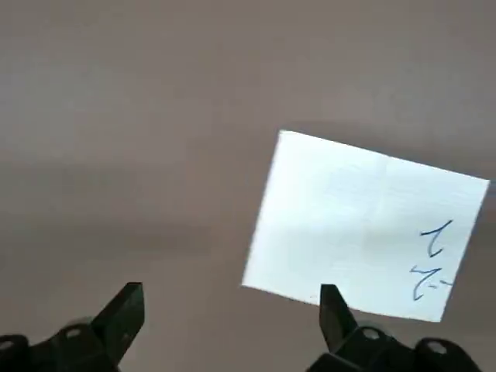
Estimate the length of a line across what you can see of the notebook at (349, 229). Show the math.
Real size ≈ 27.9 cm
Endpoints: (260, 207), (462, 258)
Apparent size = sqrt((462 - 260)^2 + (258 - 207)^2) = 208 px
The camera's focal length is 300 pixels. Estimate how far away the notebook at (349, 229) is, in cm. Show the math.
Distance = focal length * real size / apparent size = 300 * 27.9 / 208 = 40.2 cm
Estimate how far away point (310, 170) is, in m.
0.37
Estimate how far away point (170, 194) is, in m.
0.38
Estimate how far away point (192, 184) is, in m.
0.37
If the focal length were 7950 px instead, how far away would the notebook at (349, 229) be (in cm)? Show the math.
Distance = focal length * real size / apparent size = 7950 * 27.9 / 208 = 1066.4 cm
